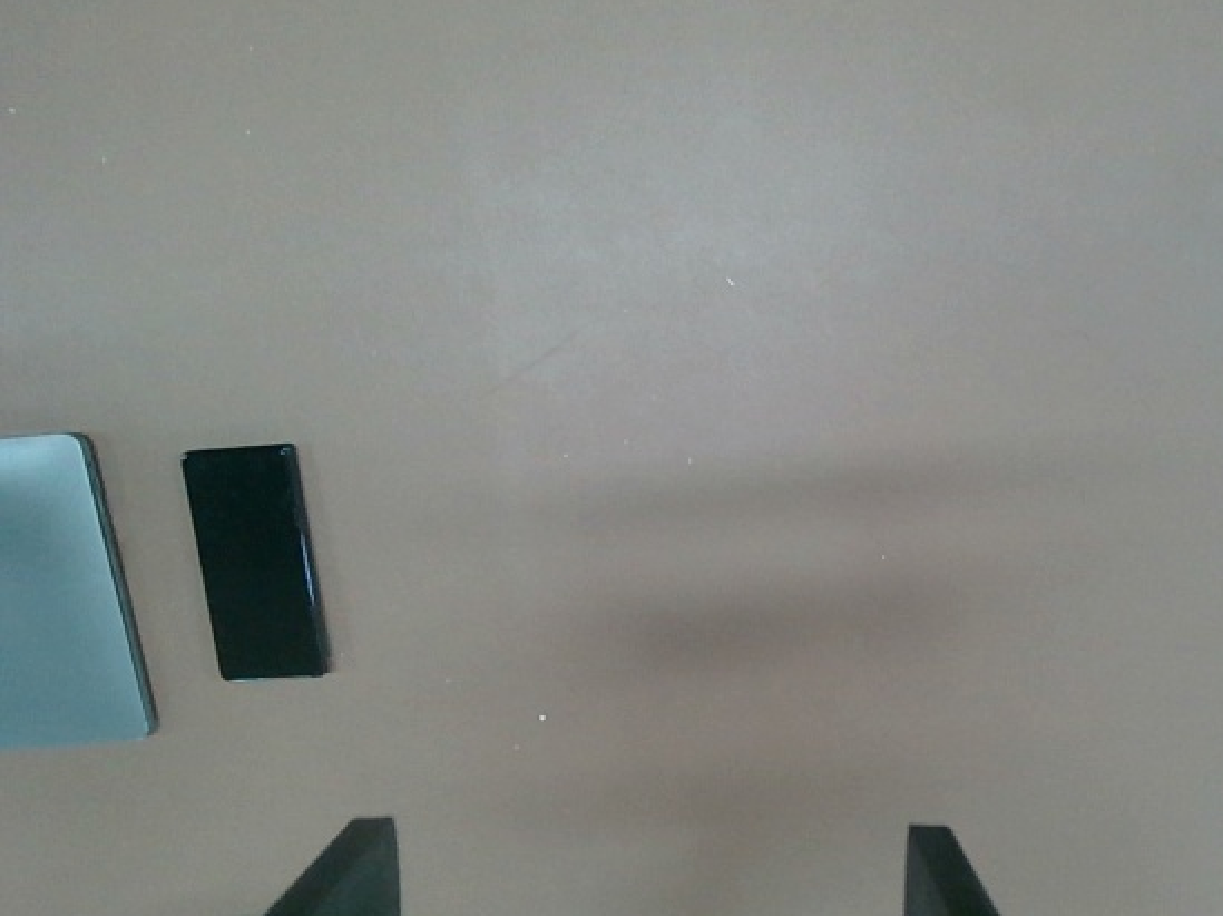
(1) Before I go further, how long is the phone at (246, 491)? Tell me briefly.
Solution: 15.4 centimetres end to end.
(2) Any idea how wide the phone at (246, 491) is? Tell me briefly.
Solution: My estimate is 7.3 centimetres.
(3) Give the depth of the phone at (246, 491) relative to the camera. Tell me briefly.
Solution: It's 55.5 centimetres away.
